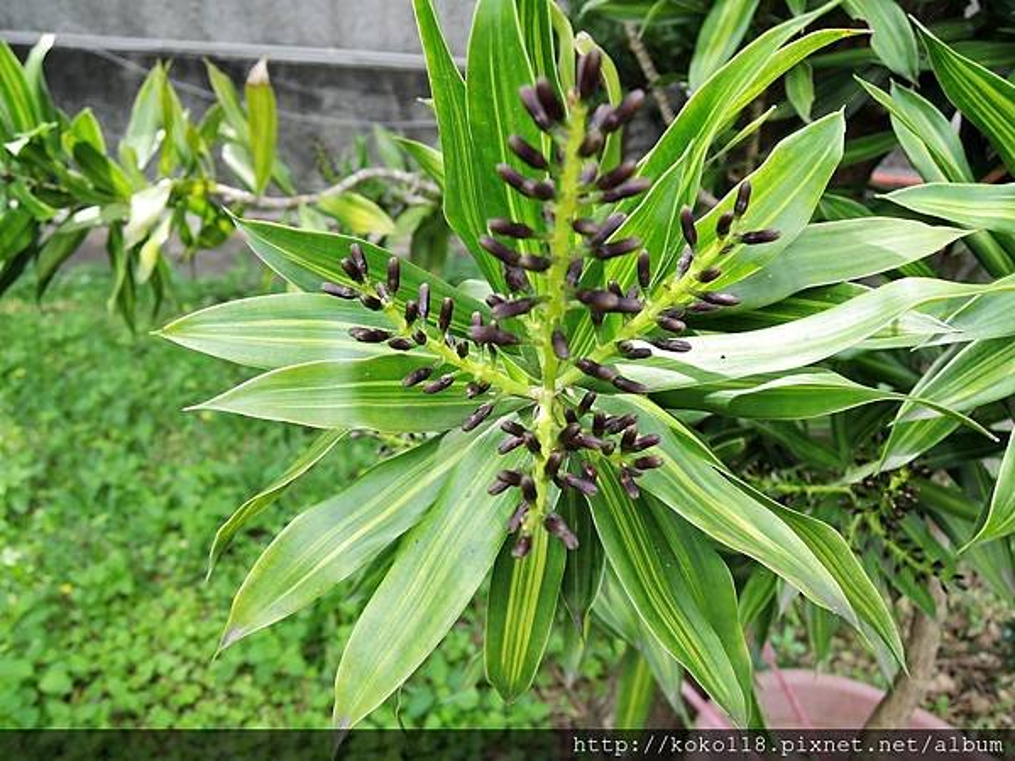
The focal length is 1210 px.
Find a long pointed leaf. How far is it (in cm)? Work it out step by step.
Pixel: (427, 582)
Edge pixels: (339, 728), (498, 430)
Size in the image = sqrt((498 - 339)**2 + (728 - 430)**2) = 338 px
True size ~ 19.1 cm
Depth = focal length * true size / size in the image = 1210 * 19.1 / 338 = 68.4 cm
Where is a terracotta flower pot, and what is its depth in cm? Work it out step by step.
Pixel: (817, 702)
Edge pixels: (702, 712), (946, 726)
Size in the image = sqrt((946 - 702)**2 + (726 - 712)**2) = 244 px
True size ~ 27.1 cm
Depth = focal length * true size / size in the image = 1210 * 27.1 / 244 = 134.4 cm
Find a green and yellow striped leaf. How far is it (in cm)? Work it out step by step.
Pixel: (351, 396)
Edge pixels: (195, 406), (516, 403)
Size in the image = sqrt((516 - 195)**2 + (406 - 403)**2) = 321 px
True size ~ 18.4 cm
Depth = focal length * true size / size in the image = 1210 * 18.4 / 321 = 69.4 cm
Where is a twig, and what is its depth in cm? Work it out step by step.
Pixel: (329, 191)
Edge pixels: (213, 195), (435, 185)
Size in the image = sqrt((435 - 213)**2 + (195 - 185)**2) = 222 px
True size ~ 24.0 cm
Depth = focal length * true size / size in the image = 1210 * 24.0 / 222 = 130.8 cm
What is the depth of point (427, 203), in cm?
133.3
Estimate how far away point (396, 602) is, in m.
0.69
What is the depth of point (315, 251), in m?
0.72
